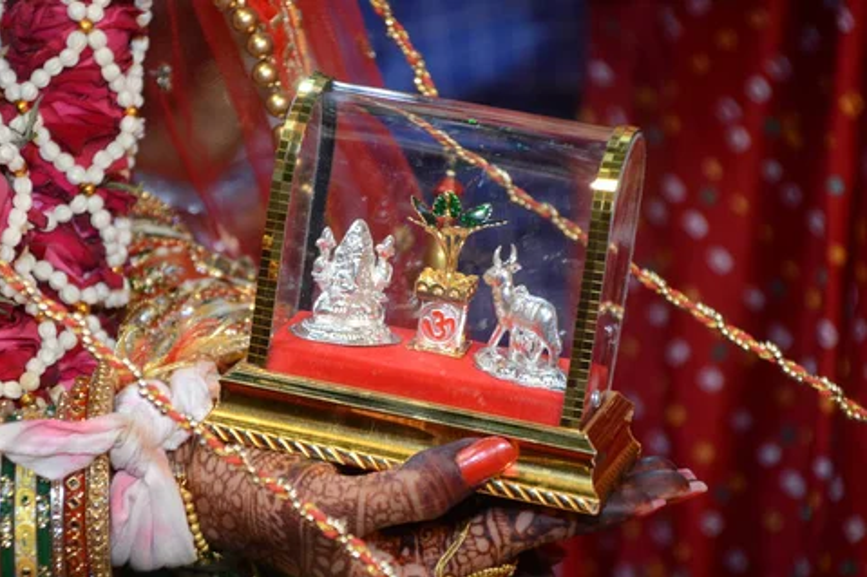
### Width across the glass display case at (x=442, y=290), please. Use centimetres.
11.3 centimetres.

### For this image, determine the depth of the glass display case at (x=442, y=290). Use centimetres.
50.0 centimetres.

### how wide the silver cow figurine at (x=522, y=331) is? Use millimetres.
25 millimetres.

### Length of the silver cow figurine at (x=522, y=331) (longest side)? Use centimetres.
4.1 centimetres.

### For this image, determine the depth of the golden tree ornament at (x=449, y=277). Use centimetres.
50.1 centimetres.

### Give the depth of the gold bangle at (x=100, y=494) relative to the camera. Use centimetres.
45.7 centimetres.

